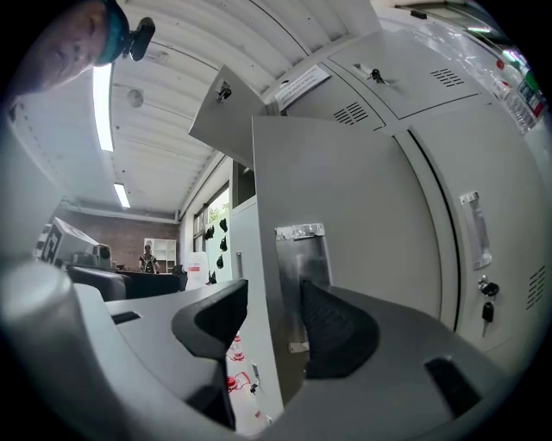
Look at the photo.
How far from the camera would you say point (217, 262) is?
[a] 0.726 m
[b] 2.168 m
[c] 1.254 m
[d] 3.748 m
b
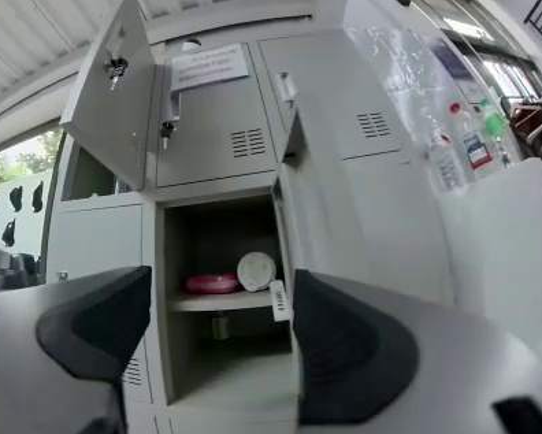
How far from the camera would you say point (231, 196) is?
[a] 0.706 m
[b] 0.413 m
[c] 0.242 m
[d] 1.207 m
b
